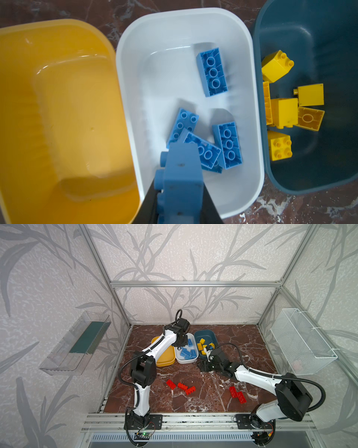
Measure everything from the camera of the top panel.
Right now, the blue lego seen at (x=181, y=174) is 1.5 inches from the gripper tips.
